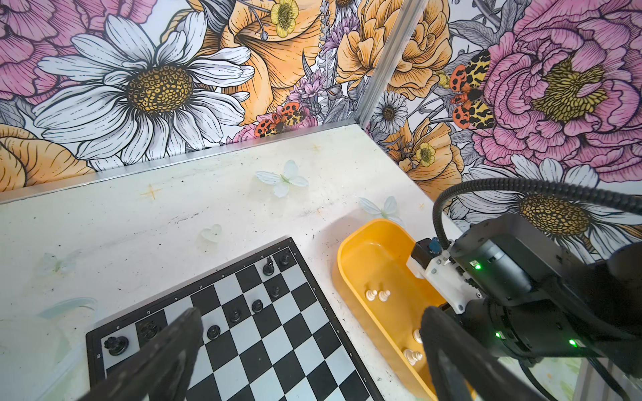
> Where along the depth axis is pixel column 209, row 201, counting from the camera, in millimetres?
About 432 mm
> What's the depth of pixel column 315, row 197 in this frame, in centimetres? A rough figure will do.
About 50 cm
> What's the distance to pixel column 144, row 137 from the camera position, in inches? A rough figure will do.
About 17 in
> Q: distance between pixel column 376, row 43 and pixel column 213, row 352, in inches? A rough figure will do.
About 28 in
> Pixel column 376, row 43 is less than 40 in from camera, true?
Yes
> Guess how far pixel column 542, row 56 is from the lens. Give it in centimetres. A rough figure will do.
About 42 cm
